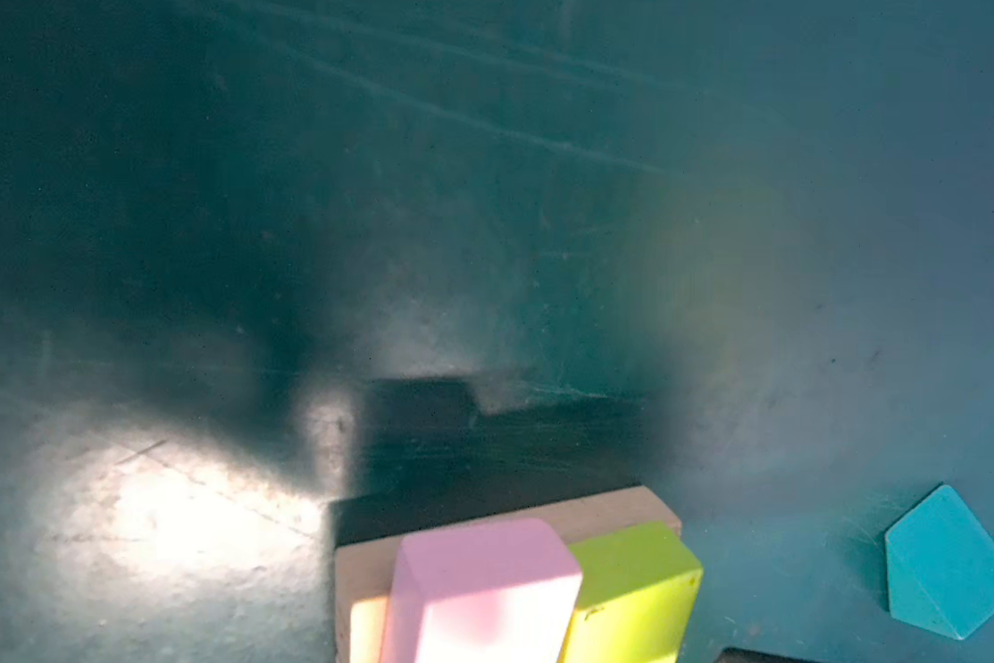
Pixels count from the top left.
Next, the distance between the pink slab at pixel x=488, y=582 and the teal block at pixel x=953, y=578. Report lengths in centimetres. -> 20.0 centimetres
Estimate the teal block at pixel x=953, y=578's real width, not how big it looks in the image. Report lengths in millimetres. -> 44 millimetres
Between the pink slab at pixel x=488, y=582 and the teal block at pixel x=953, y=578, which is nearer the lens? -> The pink slab
